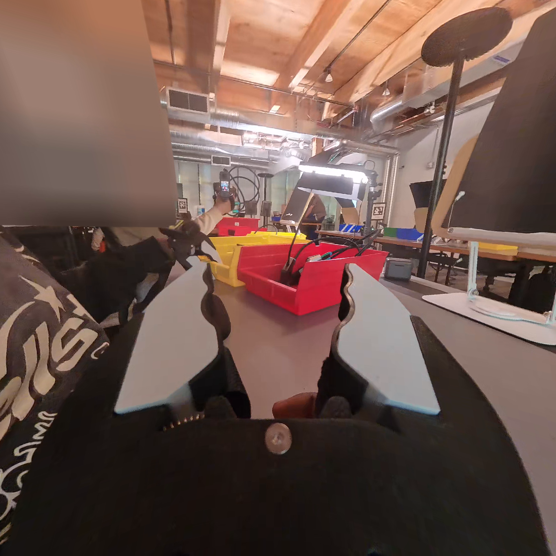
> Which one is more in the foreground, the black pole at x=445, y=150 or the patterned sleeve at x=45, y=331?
patterned sleeve
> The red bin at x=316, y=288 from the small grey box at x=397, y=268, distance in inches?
16.4
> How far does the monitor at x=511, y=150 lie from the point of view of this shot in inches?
17.7
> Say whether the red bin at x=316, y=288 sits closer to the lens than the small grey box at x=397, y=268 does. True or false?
True.
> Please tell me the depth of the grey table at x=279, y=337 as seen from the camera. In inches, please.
13.8
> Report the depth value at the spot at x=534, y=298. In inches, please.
63.2
